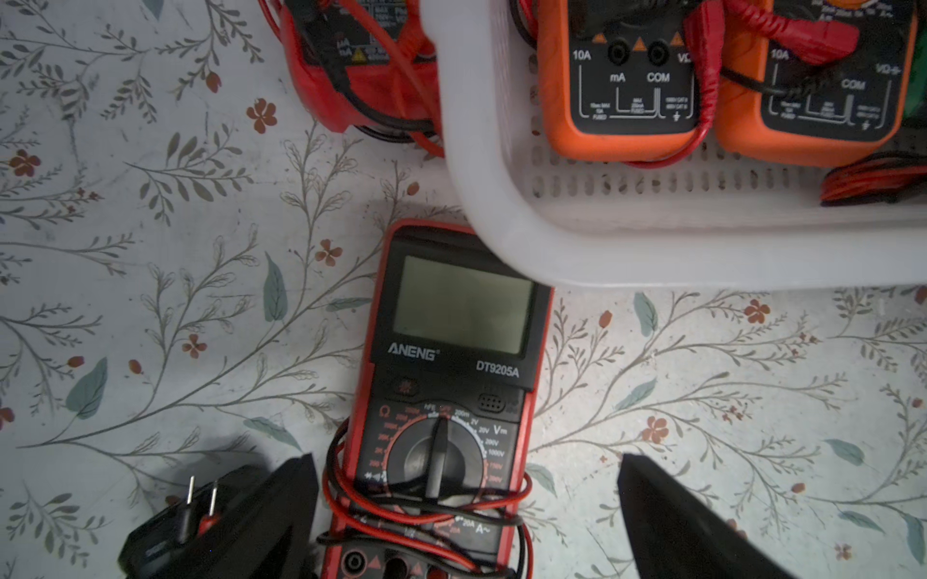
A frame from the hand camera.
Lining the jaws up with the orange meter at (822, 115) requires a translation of six inches right and three inches up.
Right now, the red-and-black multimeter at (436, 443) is two inches from the gripper tips.
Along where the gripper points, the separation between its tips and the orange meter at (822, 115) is four inches.
